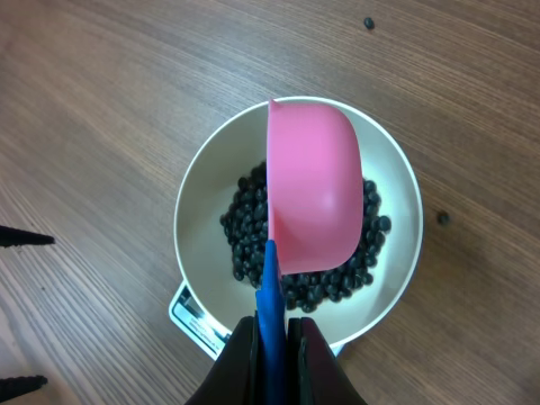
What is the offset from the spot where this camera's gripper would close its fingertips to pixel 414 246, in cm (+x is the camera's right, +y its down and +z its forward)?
(8.3, -0.9, 11.7)

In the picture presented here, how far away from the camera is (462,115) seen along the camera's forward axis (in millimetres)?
305

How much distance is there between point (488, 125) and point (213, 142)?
227mm

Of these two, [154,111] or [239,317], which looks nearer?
[239,317]

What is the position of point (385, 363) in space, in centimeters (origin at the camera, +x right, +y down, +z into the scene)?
(9.5, 13.3, 29.7)

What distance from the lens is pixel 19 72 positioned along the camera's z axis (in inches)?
20.01

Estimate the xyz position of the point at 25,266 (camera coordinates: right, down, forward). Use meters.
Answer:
(-0.299, 0.078, 0.451)

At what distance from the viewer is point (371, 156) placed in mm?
261

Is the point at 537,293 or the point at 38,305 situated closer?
the point at 537,293

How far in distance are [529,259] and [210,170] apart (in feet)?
0.83

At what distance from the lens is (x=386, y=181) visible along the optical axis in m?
0.26

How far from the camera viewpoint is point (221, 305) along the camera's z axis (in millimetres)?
259

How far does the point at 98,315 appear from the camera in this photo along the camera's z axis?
403mm

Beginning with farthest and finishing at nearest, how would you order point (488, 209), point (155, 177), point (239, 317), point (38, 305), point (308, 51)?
point (38, 305), point (155, 177), point (308, 51), point (488, 209), point (239, 317)

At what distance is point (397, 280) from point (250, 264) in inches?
4.57

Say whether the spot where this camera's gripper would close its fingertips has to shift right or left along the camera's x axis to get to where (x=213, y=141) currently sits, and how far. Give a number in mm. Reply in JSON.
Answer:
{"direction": "left", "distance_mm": 43}

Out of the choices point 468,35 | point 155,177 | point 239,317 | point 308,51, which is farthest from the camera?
point 155,177

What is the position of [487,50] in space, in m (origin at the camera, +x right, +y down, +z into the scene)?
(0.188, -0.131, 0.306)

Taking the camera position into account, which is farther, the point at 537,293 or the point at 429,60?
the point at 429,60

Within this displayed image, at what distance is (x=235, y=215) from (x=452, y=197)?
180mm

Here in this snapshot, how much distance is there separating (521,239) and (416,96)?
0.480ft

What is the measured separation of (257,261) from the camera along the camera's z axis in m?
0.29

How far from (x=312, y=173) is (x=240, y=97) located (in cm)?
27.7

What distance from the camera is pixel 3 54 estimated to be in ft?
1.72

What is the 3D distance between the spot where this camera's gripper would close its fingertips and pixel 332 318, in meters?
0.18

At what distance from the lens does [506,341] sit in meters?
0.27

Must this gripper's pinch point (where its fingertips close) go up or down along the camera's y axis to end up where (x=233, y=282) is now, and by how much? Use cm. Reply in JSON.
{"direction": "down", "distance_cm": 2.9}
